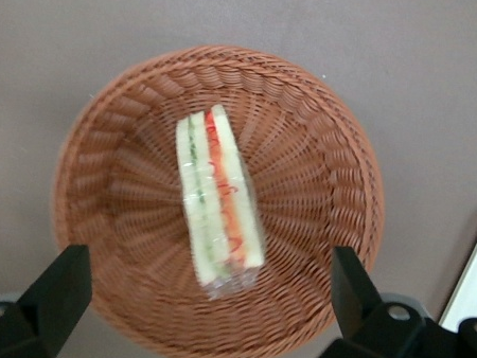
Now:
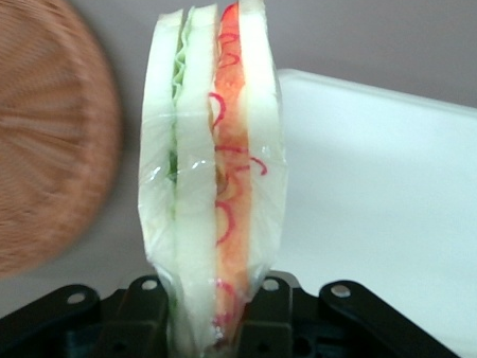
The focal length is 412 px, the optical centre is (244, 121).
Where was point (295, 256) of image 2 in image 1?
out of view
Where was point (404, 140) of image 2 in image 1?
out of view
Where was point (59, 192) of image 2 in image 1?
[285, 284]
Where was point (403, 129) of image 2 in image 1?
out of view
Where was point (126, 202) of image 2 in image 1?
hidden
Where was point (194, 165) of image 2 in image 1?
out of view
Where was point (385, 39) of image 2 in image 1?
out of view
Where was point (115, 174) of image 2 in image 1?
hidden
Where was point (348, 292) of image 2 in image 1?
on the gripper
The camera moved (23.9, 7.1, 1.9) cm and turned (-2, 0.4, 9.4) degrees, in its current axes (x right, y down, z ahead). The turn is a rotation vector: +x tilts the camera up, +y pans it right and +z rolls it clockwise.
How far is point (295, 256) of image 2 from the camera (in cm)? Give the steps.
Match in image 1: out of view, so can't triangulate
Depth by eye ~ 42.5 cm
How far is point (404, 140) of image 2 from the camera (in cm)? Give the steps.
Match in image 1: out of view, so can't triangulate
Depth by eye ~ 41.0 cm
